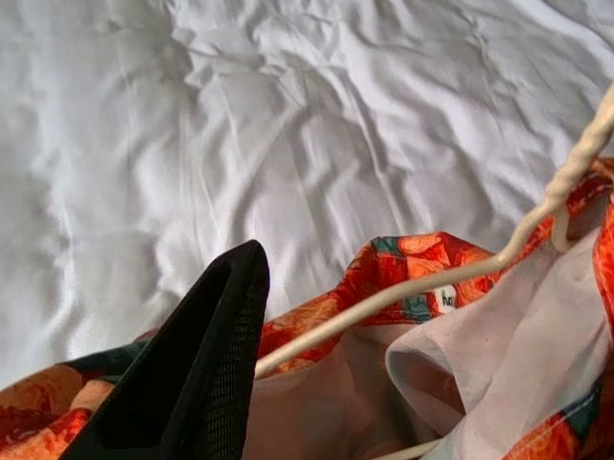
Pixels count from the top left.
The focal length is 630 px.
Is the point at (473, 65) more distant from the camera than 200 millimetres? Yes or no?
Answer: yes
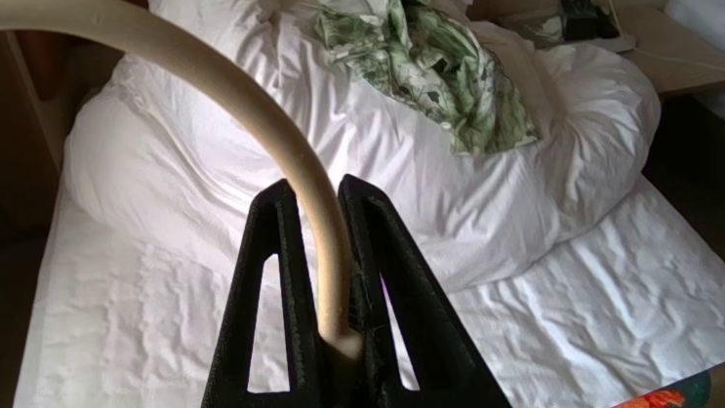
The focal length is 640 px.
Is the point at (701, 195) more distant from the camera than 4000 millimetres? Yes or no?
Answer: no
